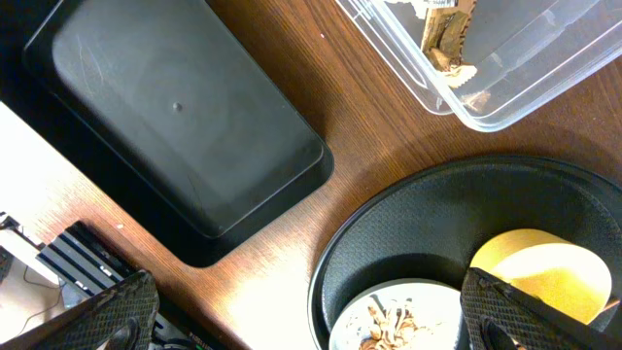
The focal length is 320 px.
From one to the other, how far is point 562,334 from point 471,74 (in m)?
0.220

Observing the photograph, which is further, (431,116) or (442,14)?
(431,116)

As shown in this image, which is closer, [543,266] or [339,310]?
[543,266]

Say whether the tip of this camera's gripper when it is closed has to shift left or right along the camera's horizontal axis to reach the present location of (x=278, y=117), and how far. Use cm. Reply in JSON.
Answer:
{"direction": "left", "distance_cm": 3.1}

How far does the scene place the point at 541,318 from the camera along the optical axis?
0.064 metres

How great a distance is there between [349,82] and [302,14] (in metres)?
0.069

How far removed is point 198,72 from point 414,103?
0.198 m

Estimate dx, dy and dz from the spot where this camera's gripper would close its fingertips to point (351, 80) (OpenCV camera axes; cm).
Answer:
(3.6, -11.9, 18.7)

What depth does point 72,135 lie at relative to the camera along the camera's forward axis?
0.295 metres

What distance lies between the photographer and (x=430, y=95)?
11.09 inches

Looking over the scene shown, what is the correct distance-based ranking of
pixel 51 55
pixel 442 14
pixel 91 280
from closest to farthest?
pixel 442 14 → pixel 51 55 → pixel 91 280

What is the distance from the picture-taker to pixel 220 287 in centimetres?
37.4

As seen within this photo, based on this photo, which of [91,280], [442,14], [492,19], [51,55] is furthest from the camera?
[91,280]

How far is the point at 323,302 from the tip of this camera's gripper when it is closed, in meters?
0.300

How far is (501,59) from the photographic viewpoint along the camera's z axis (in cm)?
26.7

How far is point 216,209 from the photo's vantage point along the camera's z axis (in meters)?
0.336

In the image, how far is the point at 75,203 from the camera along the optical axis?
0.342 m

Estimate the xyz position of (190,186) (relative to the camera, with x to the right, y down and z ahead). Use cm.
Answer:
(-12.6, 1.1, 32.7)

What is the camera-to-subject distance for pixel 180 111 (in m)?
0.299

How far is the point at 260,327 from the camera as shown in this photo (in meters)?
0.394

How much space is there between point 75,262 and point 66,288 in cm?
4.6

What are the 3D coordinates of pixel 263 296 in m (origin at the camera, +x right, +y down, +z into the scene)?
(-0.058, 0.143, 0.375)

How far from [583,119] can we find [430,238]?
7.00 inches

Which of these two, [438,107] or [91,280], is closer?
[438,107]

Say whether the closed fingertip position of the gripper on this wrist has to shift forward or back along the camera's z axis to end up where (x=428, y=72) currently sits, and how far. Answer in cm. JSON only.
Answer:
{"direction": "forward", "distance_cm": 8.5}

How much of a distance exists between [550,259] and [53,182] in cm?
50.3

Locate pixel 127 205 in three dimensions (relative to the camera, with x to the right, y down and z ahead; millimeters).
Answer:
(-176, 28, 300)
